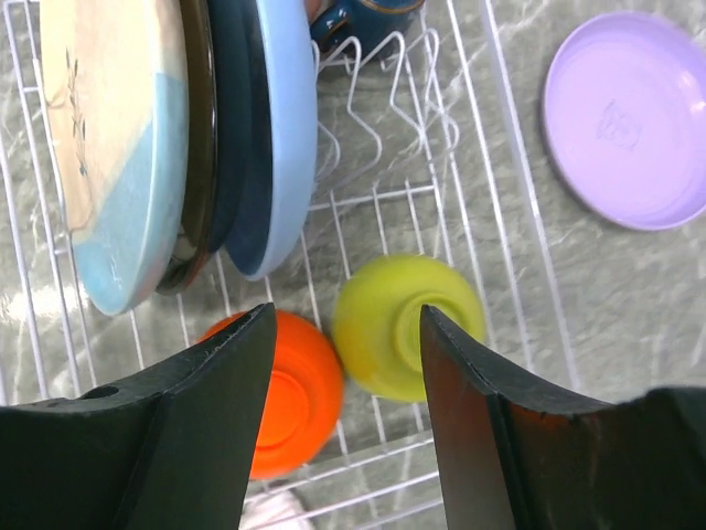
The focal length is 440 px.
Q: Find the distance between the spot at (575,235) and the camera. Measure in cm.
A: 39.0
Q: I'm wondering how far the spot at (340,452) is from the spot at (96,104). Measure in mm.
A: 279
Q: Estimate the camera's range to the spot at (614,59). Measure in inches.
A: 16.0
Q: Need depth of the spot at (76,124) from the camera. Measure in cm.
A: 25.1
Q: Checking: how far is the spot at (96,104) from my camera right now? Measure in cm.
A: 21.4
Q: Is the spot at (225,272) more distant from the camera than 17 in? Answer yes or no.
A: No.
